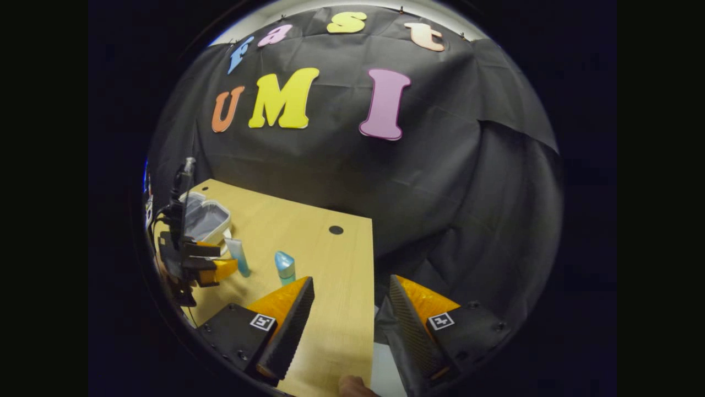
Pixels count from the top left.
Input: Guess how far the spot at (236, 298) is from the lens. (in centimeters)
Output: 34.2 centimeters
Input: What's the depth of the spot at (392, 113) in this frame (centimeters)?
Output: 58.7 centimeters
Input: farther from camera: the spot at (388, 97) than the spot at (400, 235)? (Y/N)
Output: N
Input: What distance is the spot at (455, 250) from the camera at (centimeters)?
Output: 79.1 centimeters
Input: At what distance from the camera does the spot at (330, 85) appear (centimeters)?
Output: 54.8 centimeters
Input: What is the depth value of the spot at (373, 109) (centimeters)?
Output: 58.6 centimeters
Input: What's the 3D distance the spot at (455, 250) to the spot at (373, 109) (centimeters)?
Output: 82.3 centimeters
